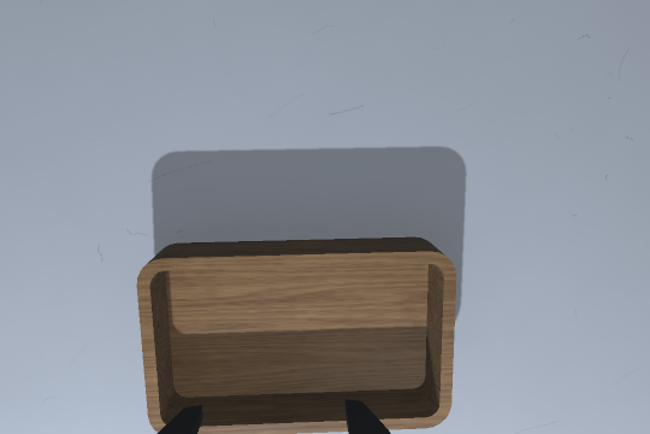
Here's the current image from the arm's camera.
Q1. How far off is the tray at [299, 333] from the hand's fingertips?
A1. 11 cm.

Q2. How far off is the spot at [560, 106] from the hand's fingertips?
A2. 22 cm.

Q3. How far off is the spot at [224, 385] from the hand's fingertips?
A3. 12 cm.

